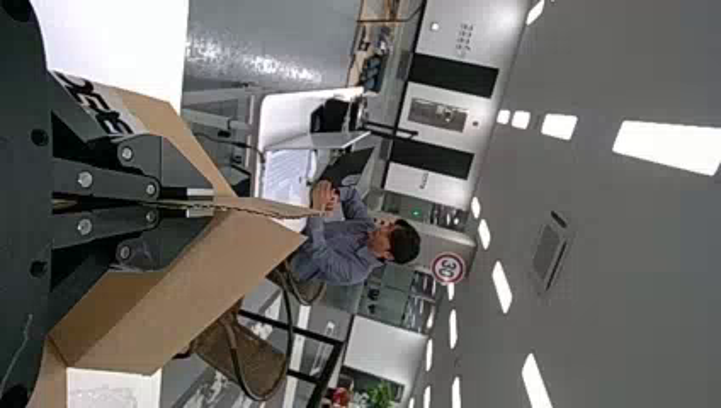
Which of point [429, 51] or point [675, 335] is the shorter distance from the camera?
point [675, 335]
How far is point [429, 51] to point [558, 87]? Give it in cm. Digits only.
497
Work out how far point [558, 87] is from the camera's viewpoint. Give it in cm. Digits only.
523
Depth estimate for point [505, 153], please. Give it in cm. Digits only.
752
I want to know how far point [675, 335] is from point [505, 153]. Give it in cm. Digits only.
583
